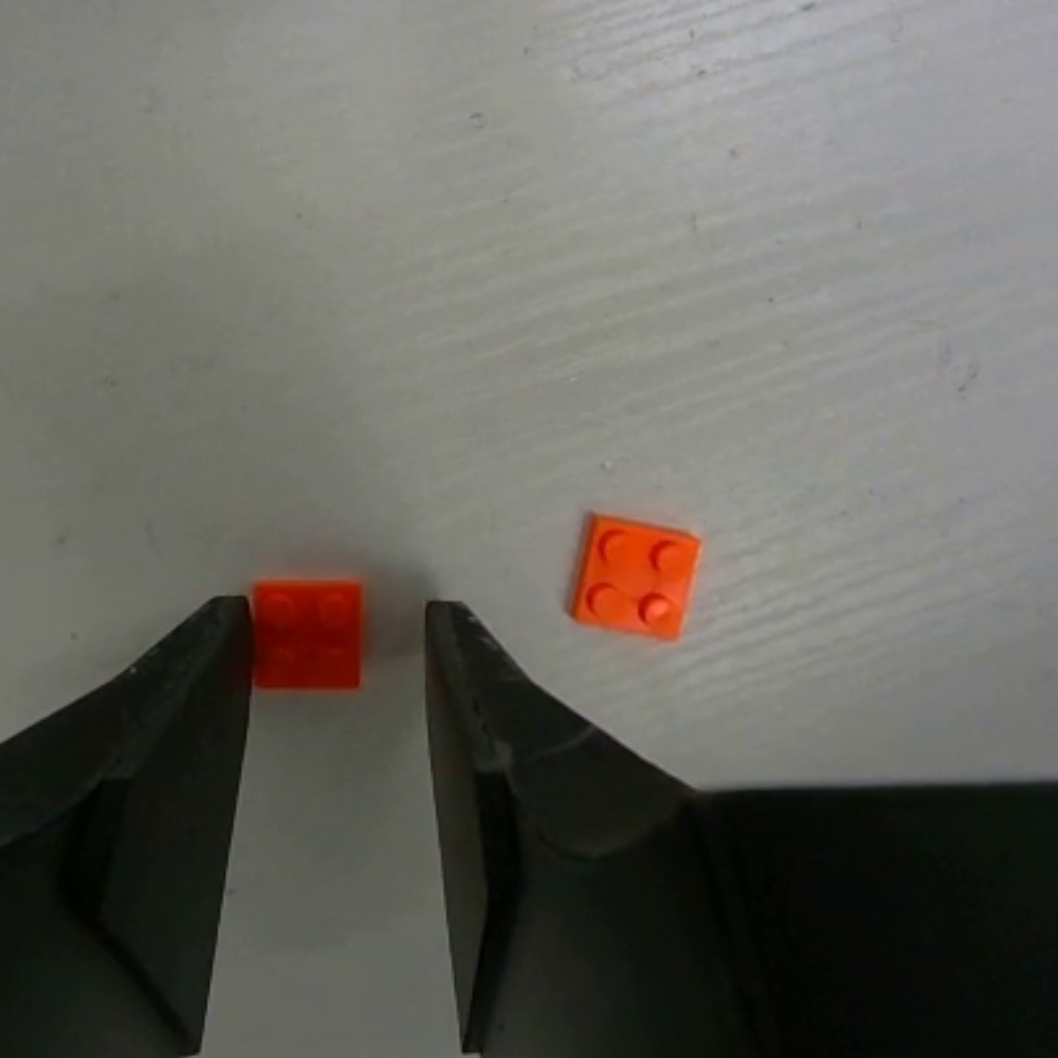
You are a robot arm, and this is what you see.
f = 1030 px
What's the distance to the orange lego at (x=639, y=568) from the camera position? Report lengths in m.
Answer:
I'd estimate 0.15m.
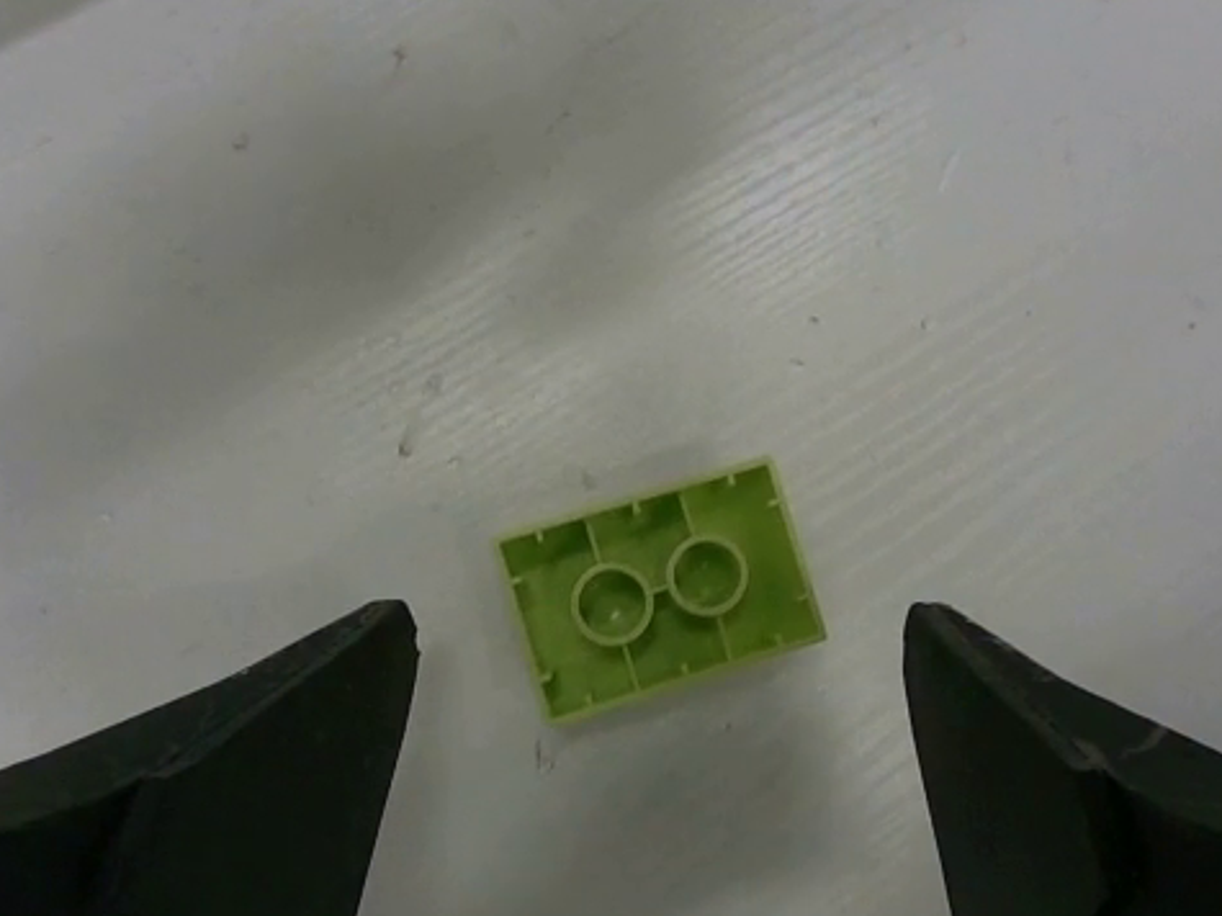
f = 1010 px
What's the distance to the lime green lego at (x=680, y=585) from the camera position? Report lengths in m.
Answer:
I'd estimate 0.18m.
